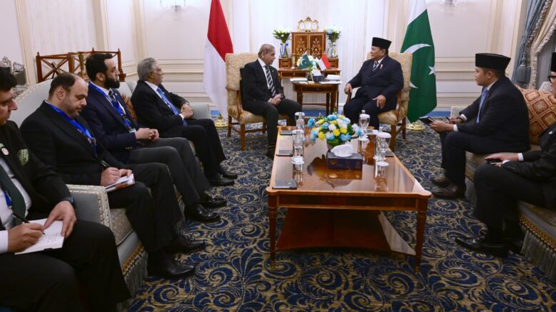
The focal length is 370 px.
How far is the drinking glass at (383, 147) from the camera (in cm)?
288.7
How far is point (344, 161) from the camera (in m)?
2.79
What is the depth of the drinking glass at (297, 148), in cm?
308.8
